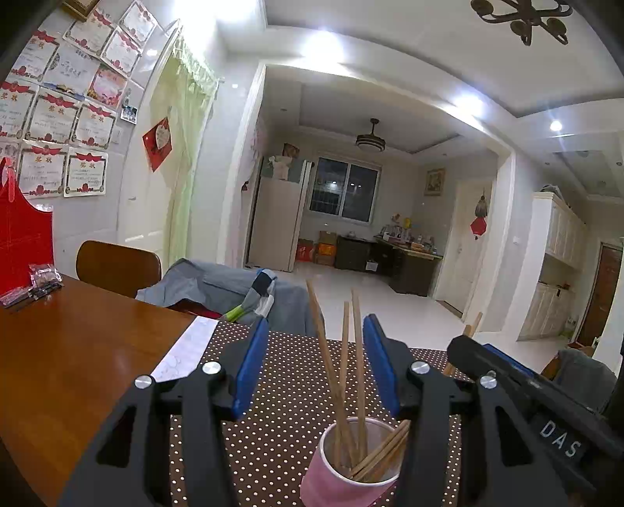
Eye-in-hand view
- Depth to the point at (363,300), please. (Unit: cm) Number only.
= 293.2
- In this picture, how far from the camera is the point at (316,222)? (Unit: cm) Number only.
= 459.5
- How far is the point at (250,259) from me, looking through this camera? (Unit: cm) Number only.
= 354.7
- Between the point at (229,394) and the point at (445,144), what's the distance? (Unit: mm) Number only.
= 4048
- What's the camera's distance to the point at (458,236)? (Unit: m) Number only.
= 3.244
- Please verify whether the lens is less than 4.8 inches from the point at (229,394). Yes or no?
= Yes
